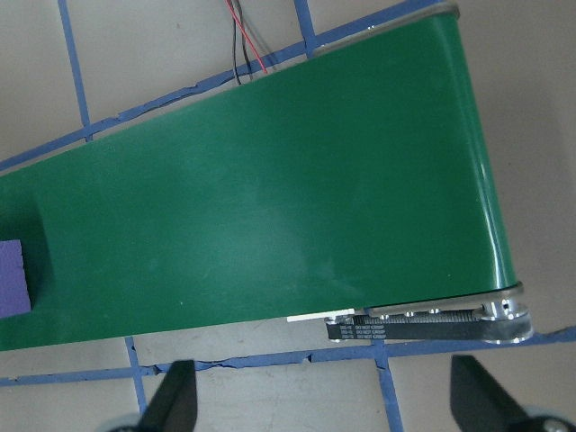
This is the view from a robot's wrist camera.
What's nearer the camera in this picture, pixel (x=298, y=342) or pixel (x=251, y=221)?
pixel (x=251, y=221)
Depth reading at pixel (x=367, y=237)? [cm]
24.0 cm
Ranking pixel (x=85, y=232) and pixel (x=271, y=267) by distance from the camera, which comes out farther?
pixel (x=85, y=232)
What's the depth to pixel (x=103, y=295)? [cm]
31.7 cm
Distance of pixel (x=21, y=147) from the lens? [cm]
44.5 cm
